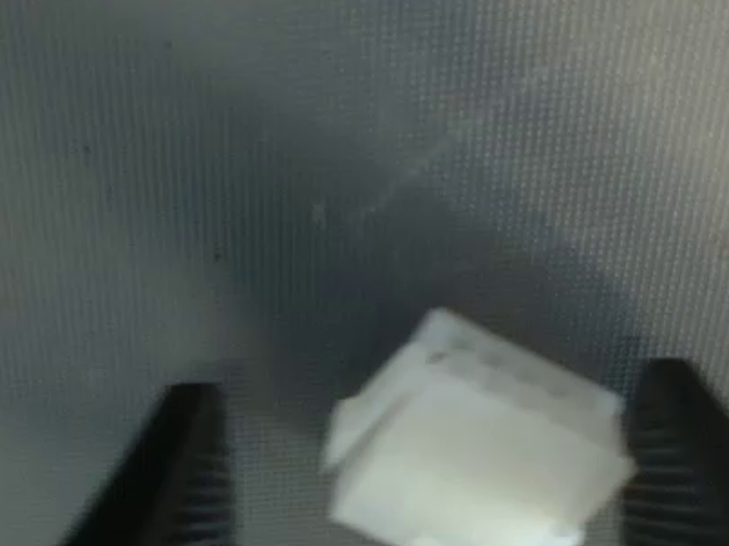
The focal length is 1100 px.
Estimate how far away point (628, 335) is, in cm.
12.1
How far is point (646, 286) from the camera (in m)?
0.117
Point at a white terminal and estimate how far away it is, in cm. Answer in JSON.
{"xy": [476, 456], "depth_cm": 11.6}
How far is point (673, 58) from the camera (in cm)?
10.6
